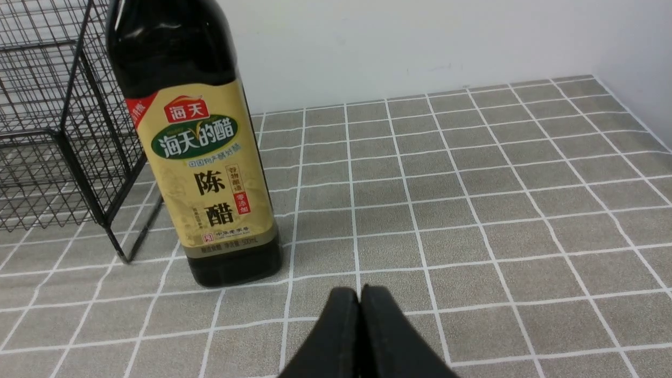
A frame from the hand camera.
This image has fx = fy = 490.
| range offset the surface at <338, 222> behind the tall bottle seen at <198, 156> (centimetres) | 10 |
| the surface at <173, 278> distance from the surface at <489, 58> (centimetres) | 41 |
